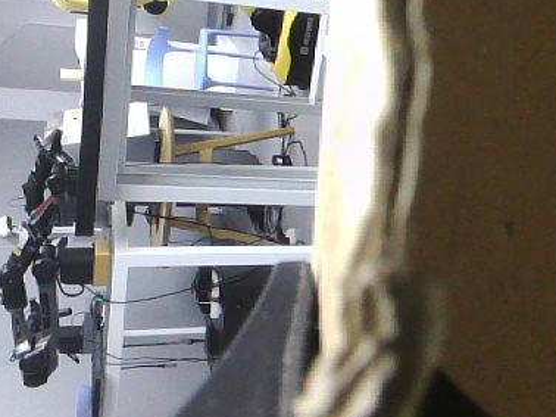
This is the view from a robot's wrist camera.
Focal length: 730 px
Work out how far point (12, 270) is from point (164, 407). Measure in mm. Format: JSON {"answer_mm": 818}
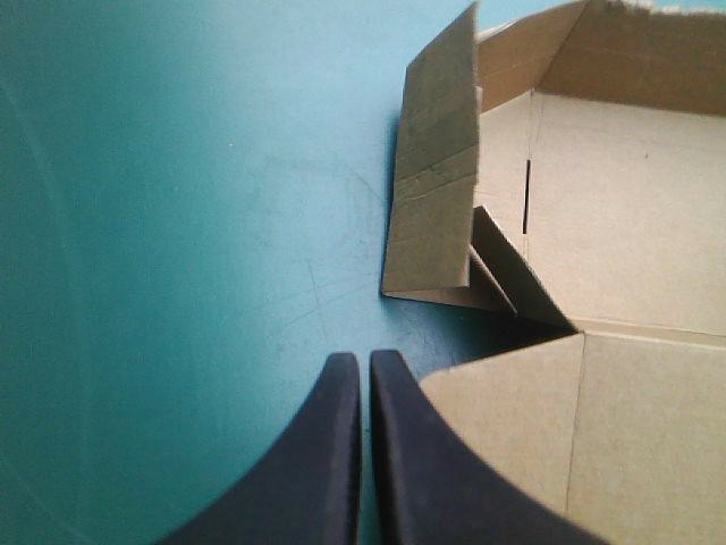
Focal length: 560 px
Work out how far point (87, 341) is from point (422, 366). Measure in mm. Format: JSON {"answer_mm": 222}
